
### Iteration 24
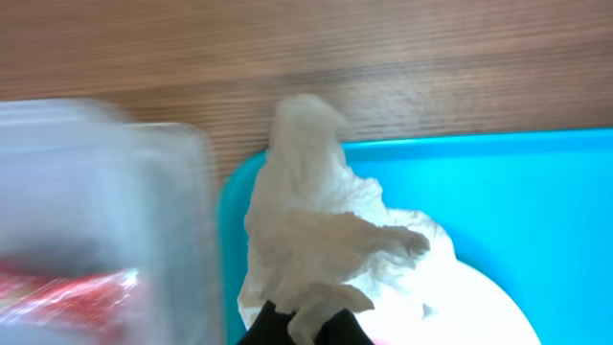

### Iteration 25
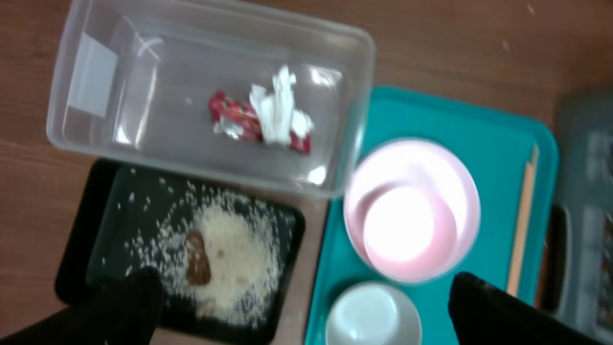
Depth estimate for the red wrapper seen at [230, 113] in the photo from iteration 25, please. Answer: about 390 mm
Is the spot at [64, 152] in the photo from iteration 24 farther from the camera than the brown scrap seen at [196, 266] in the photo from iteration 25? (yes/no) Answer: no
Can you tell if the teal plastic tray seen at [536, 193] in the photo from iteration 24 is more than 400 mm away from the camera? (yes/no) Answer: no
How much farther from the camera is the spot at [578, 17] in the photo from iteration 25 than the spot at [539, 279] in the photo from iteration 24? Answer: 265 mm
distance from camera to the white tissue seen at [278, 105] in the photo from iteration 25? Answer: about 367 mm
